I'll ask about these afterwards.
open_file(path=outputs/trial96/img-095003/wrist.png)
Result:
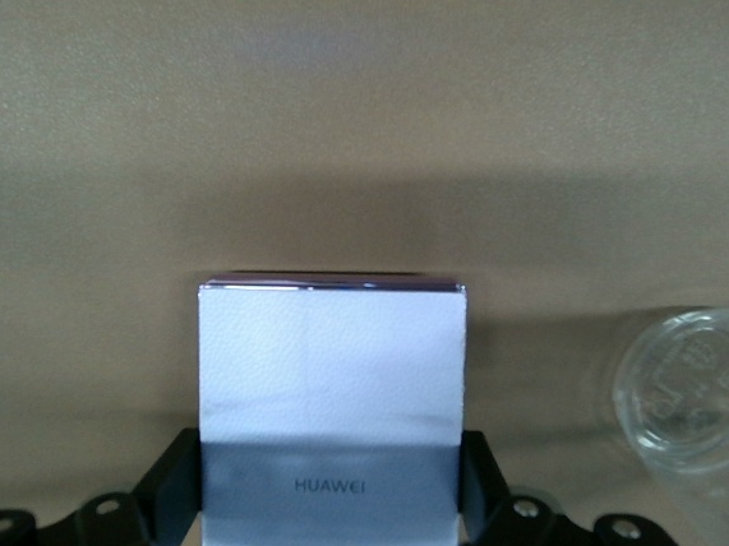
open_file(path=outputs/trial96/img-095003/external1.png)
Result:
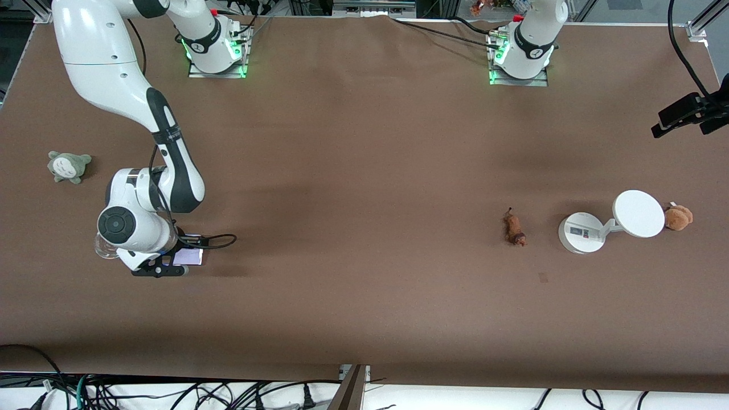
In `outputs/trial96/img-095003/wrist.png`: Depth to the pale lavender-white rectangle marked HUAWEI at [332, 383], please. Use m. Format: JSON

{"result_m": 0.137}

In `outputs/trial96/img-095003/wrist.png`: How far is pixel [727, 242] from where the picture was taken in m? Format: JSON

{"result_m": 0.167}

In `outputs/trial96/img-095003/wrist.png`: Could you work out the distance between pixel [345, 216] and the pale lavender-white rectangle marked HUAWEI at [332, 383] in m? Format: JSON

{"result_m": 0.052}

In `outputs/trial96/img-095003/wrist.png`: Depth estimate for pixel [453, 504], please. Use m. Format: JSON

{"result_m": 0.138}

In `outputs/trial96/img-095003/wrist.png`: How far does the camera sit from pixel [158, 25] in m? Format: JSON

{"result_m": 0.139}

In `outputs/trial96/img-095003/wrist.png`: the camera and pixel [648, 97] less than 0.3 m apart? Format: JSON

{"result": true}

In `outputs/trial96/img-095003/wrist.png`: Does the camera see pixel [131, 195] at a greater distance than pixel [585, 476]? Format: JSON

{"result": false}

